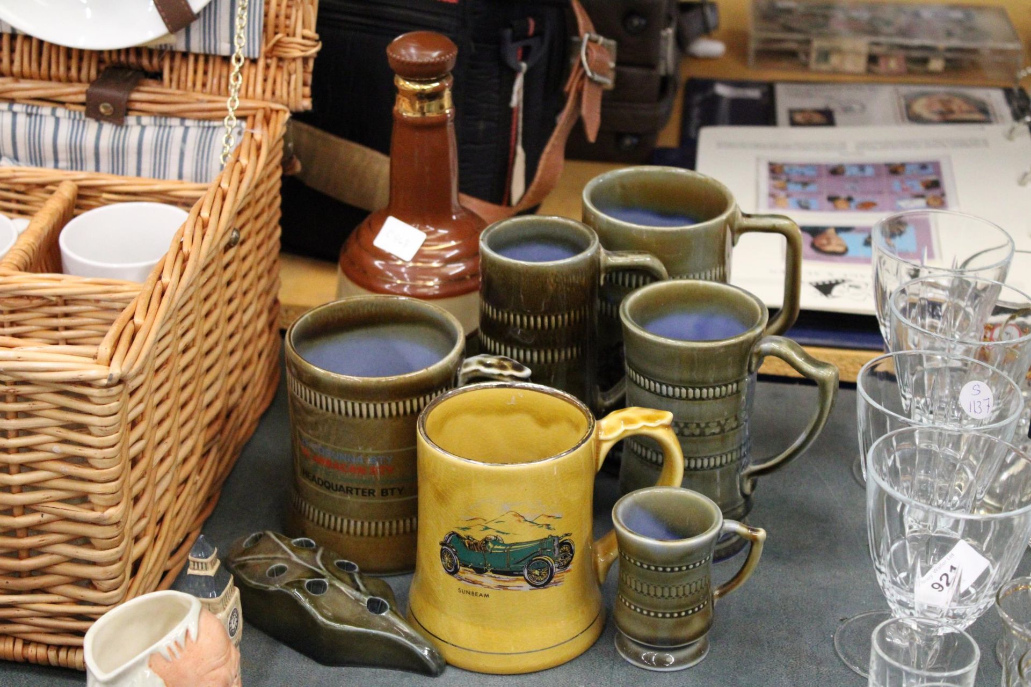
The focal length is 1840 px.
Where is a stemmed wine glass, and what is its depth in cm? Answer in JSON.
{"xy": [932, 255], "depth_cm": 115.9}
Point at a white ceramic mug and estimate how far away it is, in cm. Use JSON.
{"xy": [118, 240], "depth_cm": 111.2}
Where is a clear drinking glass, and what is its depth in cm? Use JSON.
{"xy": [930, 394], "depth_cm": 102.7}
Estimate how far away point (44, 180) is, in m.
1.135
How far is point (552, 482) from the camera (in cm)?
92.8
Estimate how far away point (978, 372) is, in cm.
100.5
